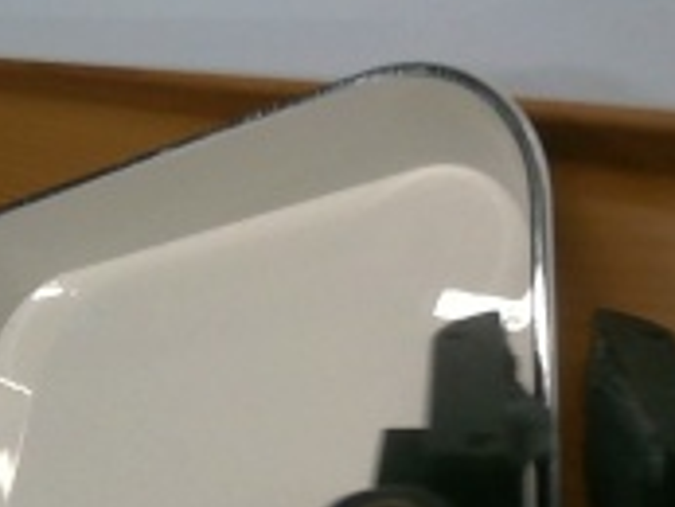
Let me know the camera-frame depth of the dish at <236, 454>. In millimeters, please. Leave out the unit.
142
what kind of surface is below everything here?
it's a brown surface that looks like wood, with a pale area beyond its edge.
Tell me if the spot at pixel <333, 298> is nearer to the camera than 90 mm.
No.
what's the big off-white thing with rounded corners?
a shallow tray or dish
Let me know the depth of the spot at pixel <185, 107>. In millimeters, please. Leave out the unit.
189
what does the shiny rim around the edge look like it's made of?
it looks like shiny metal, maybe chrome or steel.
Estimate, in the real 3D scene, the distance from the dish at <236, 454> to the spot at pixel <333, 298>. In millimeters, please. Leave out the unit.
30
